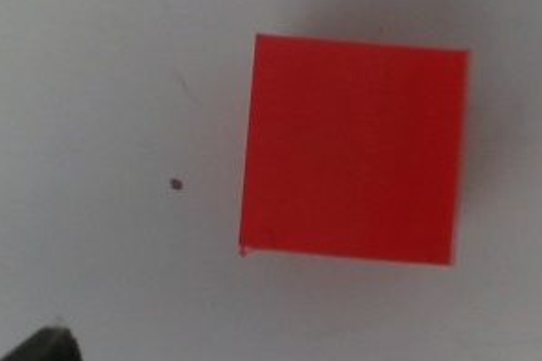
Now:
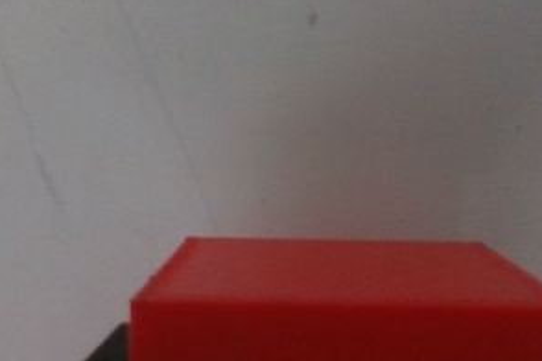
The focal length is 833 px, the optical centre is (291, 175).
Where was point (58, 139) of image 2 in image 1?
out of view
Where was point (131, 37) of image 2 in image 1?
out of view
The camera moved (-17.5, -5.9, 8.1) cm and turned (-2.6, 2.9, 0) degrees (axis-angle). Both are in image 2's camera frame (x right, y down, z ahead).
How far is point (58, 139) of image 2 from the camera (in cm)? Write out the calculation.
Match in image 1: out of view, so can't triangulate
Depth ≈ 15.5 cm
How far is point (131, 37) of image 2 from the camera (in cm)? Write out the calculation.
Match in image 1: out of view, so can't triangulate
Depth ≈ 15.3 cm
